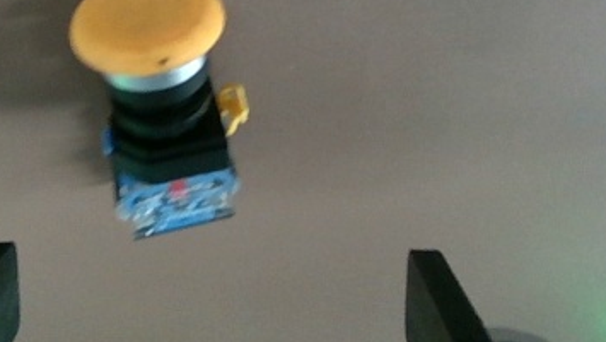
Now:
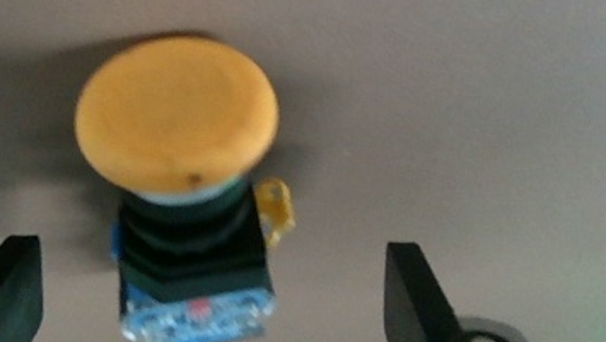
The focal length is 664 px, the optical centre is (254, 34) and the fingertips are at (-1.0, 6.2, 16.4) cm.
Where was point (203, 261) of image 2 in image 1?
[177, 145]
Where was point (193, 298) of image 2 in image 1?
[173, 180]
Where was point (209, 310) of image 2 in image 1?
[186, 191]
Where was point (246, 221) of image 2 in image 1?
[208, 110]
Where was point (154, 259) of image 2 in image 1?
[138, 144]
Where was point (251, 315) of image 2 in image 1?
[222, 196]
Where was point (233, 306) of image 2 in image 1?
[206, 188]
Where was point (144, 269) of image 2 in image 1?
[131, 156]
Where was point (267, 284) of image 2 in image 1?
[230, 166]
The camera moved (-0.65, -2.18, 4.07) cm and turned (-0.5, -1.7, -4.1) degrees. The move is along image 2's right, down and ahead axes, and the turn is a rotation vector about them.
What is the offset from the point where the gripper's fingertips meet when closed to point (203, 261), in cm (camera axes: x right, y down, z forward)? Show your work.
Match in image 1: (177, 145)
Lens distortion: small
Without the rotation = (177, 145) rotated by (0.5, 1.7, 4.1) degrees = (189, 134)
Parallax in y = 134 - 261 = -127 px
Pixels from centre = 134 - 34 = 100 px
Depth = (focal length * move down - pixels from centre * move ahead) / parallax = (664 * (-2.18) - 100 * 4.07) / (-127) = (-1447.52 - 407) / (-127) = -1854.52 / (-127) = 14.6 cm
Right of the camera = (x - centre x) * depth / focal length = (203 - 254) * 14.6 / 664 = -1.1 cm
Down from the camera = (y - centre y) * depth / focal length = (261 - 34) * 14.6 / 664 = 5.0 cm
Offset = (right, down, depth) - fingertips = (-1.1, 5.0, 14.6) - (-1.0, 6.2, 16.4) = (-0.1, -1.2, -1.8) cm
Between the fingers? maybe
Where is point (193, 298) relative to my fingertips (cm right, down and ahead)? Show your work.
Match in image 1: (173, 180)
Lens distortion: small
Without the rotation = (173, 180) rotated by (0.5, 1.7, 4.1) degrees = (183, 168)
Parallax in y = 168 - 298 = -130 px
Pixels from centre = 168 - 34 = 134 px
Depth = (focal length * move down - pixels from centre * move ahead) / parallax = (664 * (-2.18) - 134 * 4.07) / (-130) = (-1447.52 - 545.38) / (-130) = -1992.9 / (-130) = 15.3 cm
Right of the camera = (x - centre x) * depth / focal length = (193 - 254) * 15.3 / 664 = -1.4 cm
Down from the camera = (y - centre y) * depth / focal length = (298 - 34) * 15.3 / 664 = 6.1 cm
Offset = (right, down, depth) - fingertips = (-1.4, 6.1, 15.3) - (-1.0, 6.2, 16.4) = (-0.4, -0.1, -1.1) cm
Between the fingers? yes
